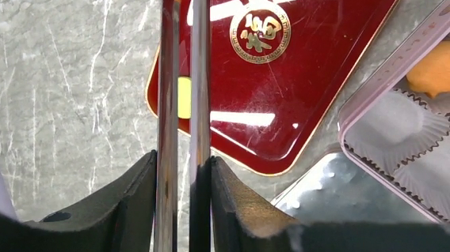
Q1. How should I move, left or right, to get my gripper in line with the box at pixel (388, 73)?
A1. right

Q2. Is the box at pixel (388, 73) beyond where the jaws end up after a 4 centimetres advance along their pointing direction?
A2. yes

